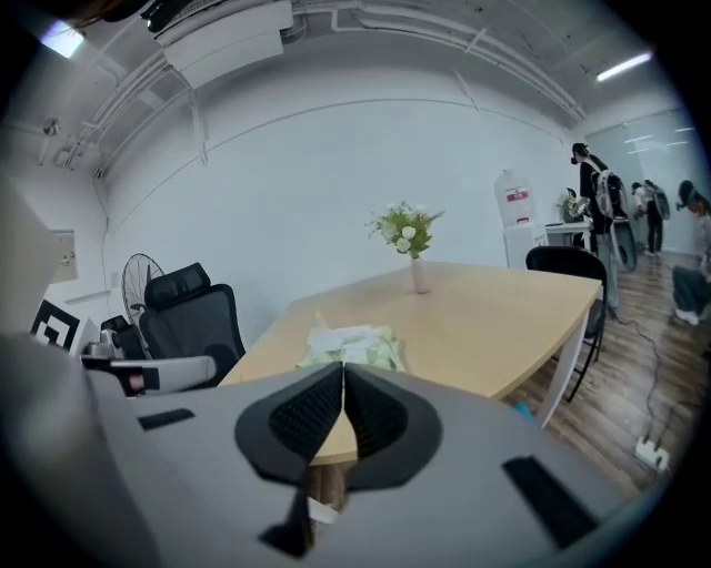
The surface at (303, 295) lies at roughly 110.6cm from the camera.
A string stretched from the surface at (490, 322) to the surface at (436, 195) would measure 112.2cm.
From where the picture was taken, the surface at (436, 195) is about 106.5cm away.
